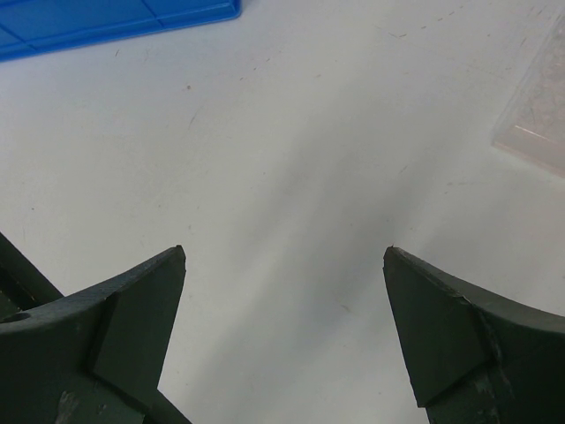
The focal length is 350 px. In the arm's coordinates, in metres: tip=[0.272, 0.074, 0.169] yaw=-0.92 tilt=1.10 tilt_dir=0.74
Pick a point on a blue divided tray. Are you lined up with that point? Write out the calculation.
Blue divided tray: at (36, 26)
Where the gripper would land if lowered straight down: (320, 268)
Error right in the picture ≈ -0.280 m
Error up in the picture ≈ 0.248 m
Picture right, in the arm's axes = (cos(yaw), sin(yaw)) = (cos(-0.92), sin(-0.92)) = (0.606, -0.796)
Picture up, in the arm's axes = (-sin(yaw), cos(yaw)) = (0.796, 0.606)
Move = error right × picture right + error up × picture up = -0.280 × (0.606, -0.796) + 0.248 × (0.796, 0.606) = (0.028, 0.373) m
Target = tip + move = (0.272, 0.074) + (0.028, 0.373) = (0.300, 0.447) m
Distance to move = √(0.028² + 0.373²) = 0.374 m
Lined up (within 0.02 m)? 0.374 ≥ 0.02, so no
